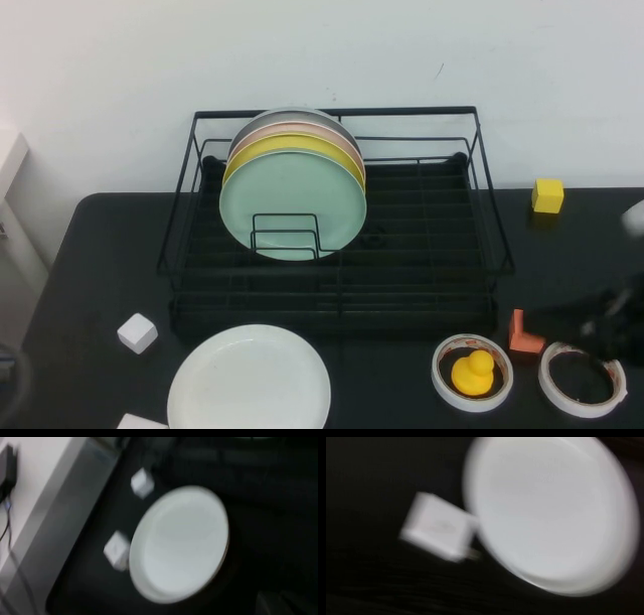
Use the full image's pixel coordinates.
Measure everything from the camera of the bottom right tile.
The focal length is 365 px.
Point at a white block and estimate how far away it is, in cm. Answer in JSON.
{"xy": [438, 528], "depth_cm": 34.7}
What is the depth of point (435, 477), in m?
0.388
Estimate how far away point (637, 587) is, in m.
0.421
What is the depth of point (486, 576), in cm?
38.0
